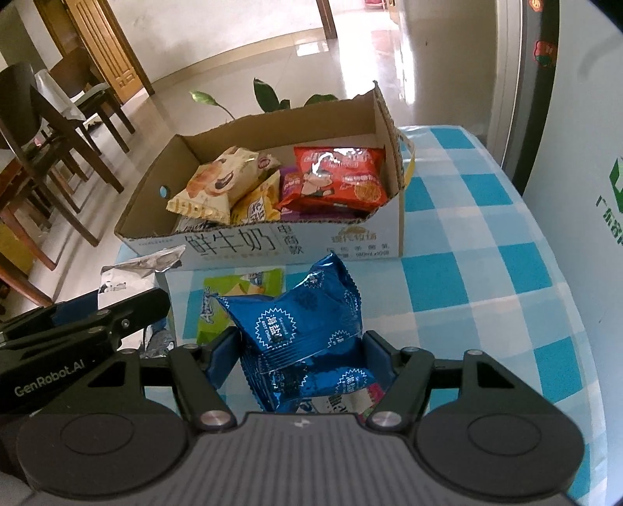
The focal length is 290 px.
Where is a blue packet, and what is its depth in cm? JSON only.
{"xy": [303, 350], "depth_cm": 12.2}
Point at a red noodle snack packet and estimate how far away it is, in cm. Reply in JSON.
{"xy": [329, 178], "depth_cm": 22.9}
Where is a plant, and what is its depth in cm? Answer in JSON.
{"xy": [267, 99], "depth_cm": 61.8}
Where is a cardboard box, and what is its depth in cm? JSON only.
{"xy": [360, 122], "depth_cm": 32.9}
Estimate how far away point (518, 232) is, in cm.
25.0
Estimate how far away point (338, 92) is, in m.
1.151
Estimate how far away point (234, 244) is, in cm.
25.8
